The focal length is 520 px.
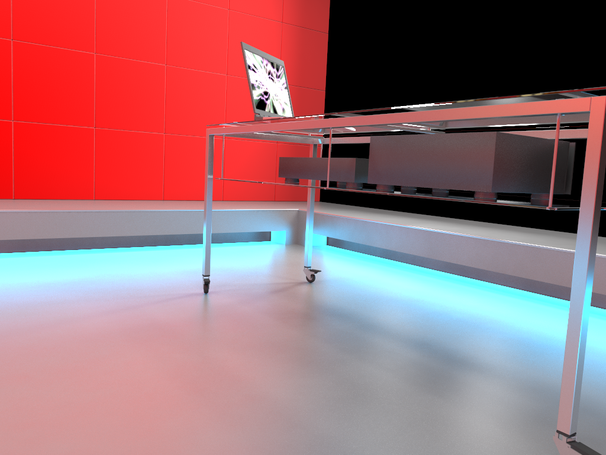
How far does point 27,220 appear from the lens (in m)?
2.74

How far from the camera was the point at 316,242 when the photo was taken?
374cm

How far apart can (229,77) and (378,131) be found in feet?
8.28

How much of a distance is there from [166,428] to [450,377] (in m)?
0.75

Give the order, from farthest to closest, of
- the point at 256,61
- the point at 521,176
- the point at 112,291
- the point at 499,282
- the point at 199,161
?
the point at 199,161, the point at 499,282, the point at 112,291, the point at 256,61, the point at 521,176

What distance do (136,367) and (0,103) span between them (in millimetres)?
2680

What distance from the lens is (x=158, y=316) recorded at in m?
1.82

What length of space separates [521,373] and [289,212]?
2.41 metres

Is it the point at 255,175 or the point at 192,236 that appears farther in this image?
the point at 255,175

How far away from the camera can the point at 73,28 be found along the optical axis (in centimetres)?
348

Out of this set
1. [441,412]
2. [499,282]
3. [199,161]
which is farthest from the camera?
[199,161]

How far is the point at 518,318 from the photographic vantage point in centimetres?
203

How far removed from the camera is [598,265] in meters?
2.08

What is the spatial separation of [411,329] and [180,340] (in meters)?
0.77

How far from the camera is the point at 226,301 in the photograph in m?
2.06

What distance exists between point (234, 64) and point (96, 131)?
122 cm

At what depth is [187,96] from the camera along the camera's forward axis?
13.1 ft

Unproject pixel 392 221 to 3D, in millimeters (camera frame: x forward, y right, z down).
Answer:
(3161, 540, -37)

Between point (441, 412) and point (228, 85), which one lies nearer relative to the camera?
point (441, 412)

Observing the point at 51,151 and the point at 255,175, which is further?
the point at 255,175

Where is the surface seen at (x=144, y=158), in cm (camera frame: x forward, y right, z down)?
(386, -116, -51)

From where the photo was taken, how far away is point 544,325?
6.38 ft

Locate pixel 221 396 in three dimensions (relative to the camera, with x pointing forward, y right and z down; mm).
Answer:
(1207, -189, 389)
